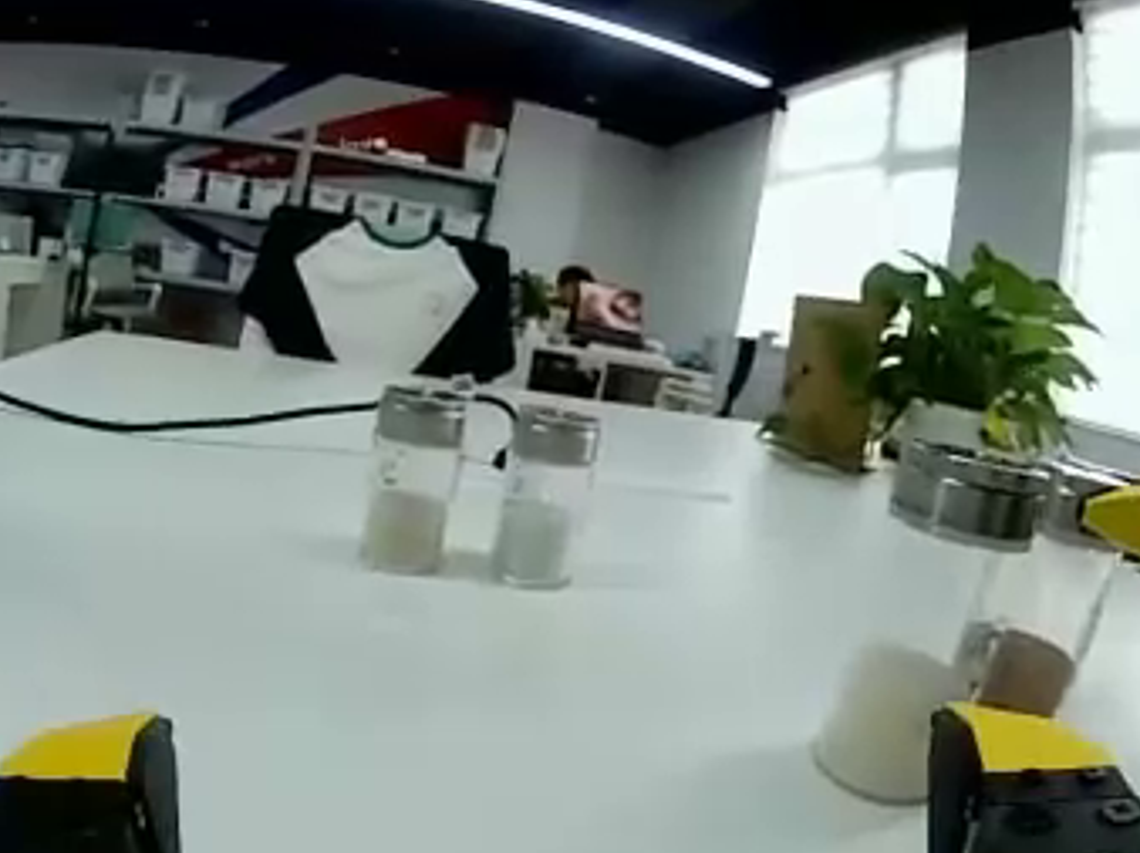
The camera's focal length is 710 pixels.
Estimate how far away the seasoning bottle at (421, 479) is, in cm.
35.1
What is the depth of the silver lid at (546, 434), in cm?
35.9
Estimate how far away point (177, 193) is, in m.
4.345
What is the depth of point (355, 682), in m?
0.234
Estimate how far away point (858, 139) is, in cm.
345.1
